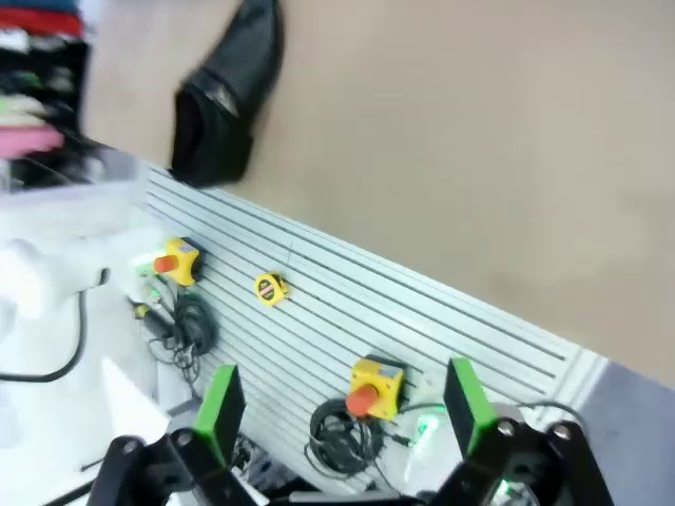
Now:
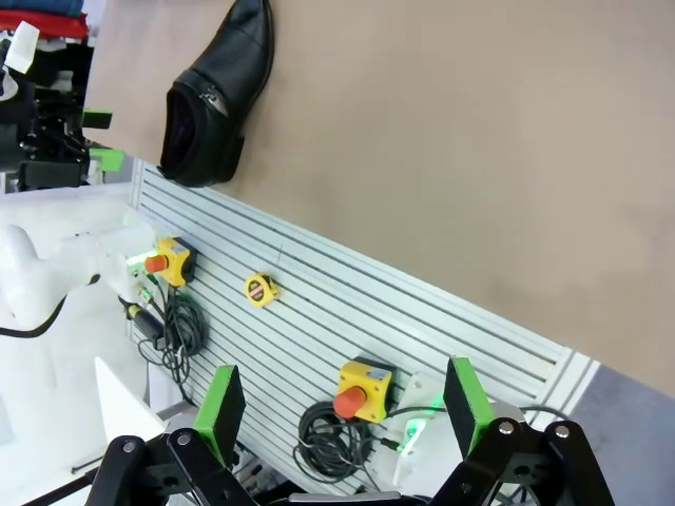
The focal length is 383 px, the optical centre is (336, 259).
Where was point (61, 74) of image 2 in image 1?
[59, 72]
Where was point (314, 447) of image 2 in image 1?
[326, 444]
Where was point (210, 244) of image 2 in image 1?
[219, 243]
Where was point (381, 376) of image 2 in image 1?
[392, 374]
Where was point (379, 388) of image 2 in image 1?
[390, 385]
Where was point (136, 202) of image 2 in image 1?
[142, 203]
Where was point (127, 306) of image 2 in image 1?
[135, 306]
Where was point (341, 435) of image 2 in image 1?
[352, 432]
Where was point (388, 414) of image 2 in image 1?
[399, 411]
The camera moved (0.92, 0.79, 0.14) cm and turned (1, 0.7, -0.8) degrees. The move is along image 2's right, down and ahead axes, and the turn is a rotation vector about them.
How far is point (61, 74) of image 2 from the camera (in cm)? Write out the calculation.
Match in image 1: (59, 72)
Lens distortion: too large to triangulate
Estimated depth: about 123.6 cm
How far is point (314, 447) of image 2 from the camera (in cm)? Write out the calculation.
Match in image 1: (326, 444)
Lens distortion: too large to triangulate
Estimated depth: about 65.2 cm
